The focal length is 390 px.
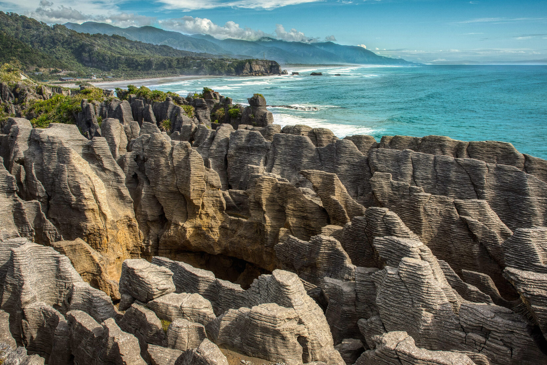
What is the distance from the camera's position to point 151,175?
52.9ft

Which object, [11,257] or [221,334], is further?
[11,257]

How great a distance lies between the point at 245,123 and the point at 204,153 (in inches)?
1092

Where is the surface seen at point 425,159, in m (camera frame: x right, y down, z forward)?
(5.79, -0.88, 14.52)

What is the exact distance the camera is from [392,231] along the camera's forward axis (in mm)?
11147

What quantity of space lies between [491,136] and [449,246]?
65673 millimetres

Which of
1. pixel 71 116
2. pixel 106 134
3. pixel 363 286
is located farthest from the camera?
pixel 71 116

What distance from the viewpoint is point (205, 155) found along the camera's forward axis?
62.8 ft

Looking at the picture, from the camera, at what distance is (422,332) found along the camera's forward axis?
8.56 meters

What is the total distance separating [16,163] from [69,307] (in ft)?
21.9

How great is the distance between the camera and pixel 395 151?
15057 millimetres

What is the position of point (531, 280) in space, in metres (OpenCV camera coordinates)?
(5.39, 2.04, 7.82)

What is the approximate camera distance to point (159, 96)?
55.0m

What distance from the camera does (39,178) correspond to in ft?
48.5

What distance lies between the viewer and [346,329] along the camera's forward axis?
10.4 metres

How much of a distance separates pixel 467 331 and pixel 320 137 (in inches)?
447

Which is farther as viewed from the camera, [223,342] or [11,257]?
[11,257]

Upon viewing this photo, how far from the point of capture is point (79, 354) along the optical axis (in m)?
9.66

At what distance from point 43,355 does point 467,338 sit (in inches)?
426

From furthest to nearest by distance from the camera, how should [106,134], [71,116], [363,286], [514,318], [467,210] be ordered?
1. [71,116]
2. [106,134]
3. [467,210]
4. [363,286]
5. [514,318]

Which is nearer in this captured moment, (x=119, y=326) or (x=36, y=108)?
(x=119, y=326)

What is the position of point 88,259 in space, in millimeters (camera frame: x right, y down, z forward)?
(-6587, 2738, 14031)

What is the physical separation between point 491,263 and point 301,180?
762 centimetres
